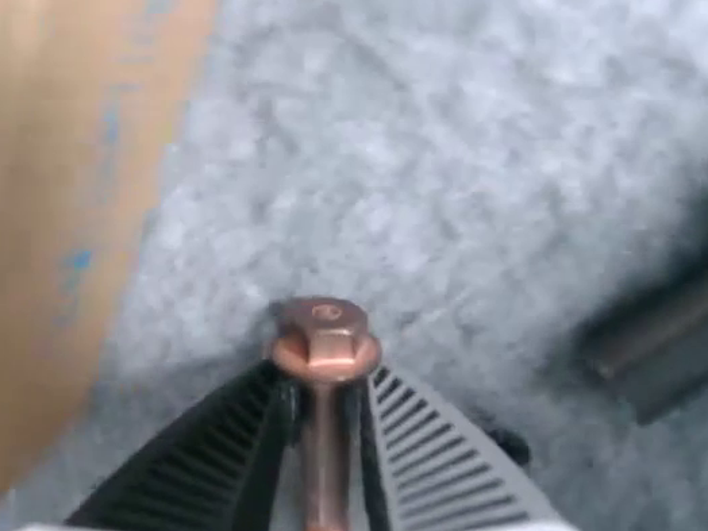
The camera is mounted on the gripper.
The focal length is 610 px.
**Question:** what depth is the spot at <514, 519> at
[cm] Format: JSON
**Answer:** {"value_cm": 7.9}

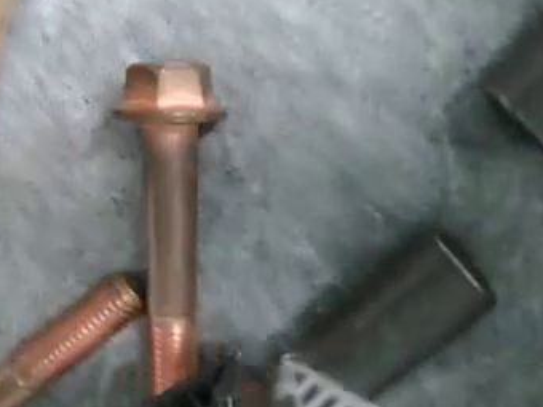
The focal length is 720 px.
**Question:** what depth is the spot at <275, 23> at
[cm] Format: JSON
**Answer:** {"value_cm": 13.0}

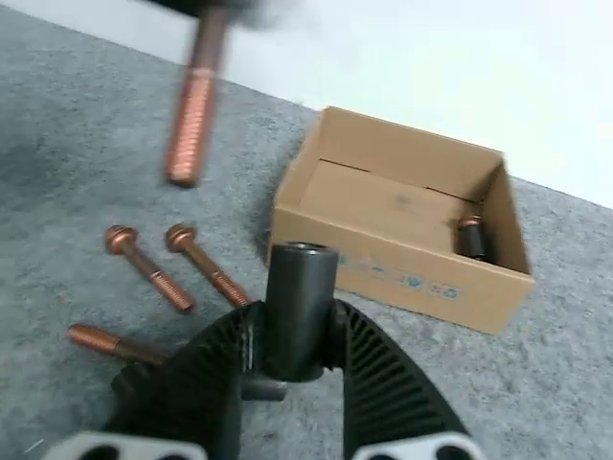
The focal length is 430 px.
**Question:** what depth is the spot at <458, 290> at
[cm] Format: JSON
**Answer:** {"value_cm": 25.5}

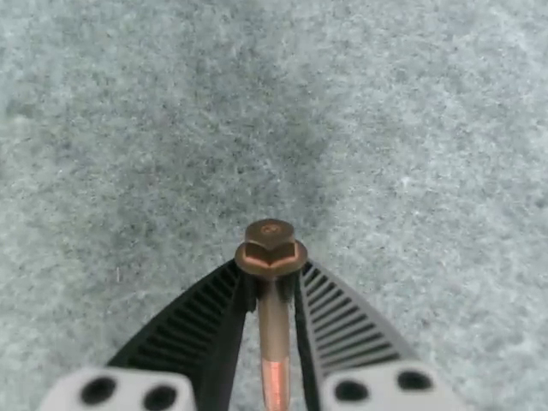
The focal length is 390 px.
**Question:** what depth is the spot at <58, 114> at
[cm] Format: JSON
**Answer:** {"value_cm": 15.8}

